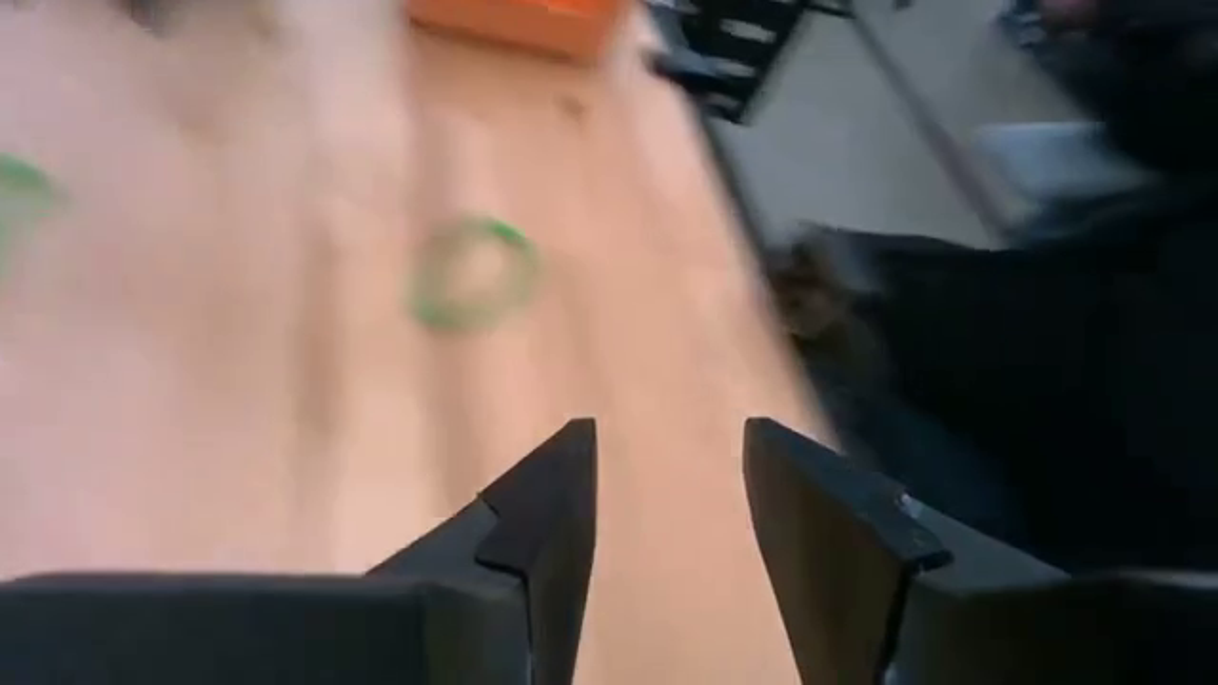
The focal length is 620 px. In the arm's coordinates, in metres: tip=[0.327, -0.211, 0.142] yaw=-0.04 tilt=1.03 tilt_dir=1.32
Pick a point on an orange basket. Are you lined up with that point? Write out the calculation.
Orange basket: at (573, 37)
Where the gripper would land if lowered straight down: (511, 632)
Error right in the picture ~ -0.003 m
Error up in the picture ~ 0.351 m
Picture right, in the arm's axes = (cos(yaw), sin(yaw)) = (cos(-0.04), sin(-0.04)) = (0.999, -0.040)
Picture up, in the arm's axes = (-sin(yaw), cos(yaw)) = (0.040, 0.999)
Move = error right * picture right + error up * picture up = -0.003 * (0.999, -0.040) + 0.351 * (0.040, 0.999) = (0.011, 0.351) m
New position = tip + move = (0.327, -0.211) + (0.011, 0.351) = (0.338, 0.140) m
Distance to move = sqrt(0.011**2 + 0.351**2) = 0.351 m
Lined up (within 0.02 m)? 0.351 >= 0.02, so no
